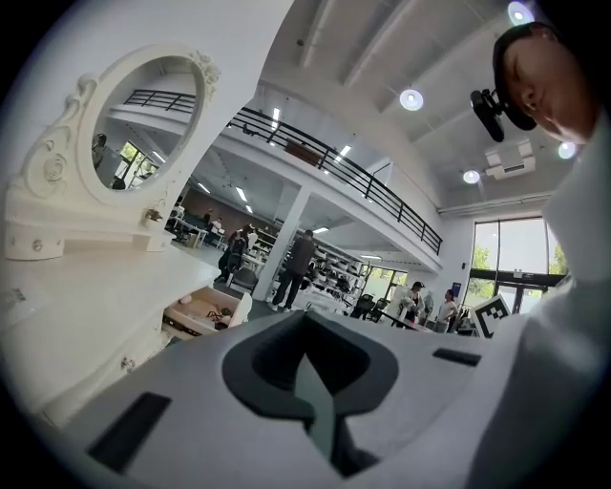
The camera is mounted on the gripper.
Input: Give the pixel coordinates of any drawer. Format: JSON
Output: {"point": [205, 313]}
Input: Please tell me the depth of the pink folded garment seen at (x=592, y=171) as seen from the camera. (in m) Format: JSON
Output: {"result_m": null}
